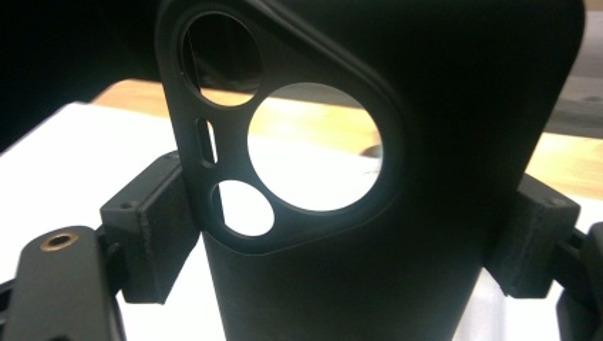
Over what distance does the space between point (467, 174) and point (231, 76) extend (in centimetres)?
146.7

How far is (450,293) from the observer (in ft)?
0.284

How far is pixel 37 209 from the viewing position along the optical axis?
1.278 ft

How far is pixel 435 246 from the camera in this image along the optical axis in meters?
0.079

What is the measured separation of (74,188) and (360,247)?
44.9 centimetres

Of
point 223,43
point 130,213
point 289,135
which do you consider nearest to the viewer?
point 130,213

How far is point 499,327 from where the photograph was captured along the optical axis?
0.218m

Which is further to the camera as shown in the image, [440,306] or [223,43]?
[223,43]

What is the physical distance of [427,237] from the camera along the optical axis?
7.8cm

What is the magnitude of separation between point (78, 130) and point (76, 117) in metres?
0.045

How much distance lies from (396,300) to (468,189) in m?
0.038

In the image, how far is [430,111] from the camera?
0.066 meters

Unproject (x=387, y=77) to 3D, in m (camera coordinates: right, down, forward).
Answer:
(0.018, -0.019, 0.064)

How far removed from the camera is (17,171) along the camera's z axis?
0.450 metres

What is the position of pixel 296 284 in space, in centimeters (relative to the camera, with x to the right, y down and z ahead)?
(-0.1, 3.3, 9.0)

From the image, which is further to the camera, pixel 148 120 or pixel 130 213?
pixel 148 120

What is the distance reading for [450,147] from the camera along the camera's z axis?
6.8cm
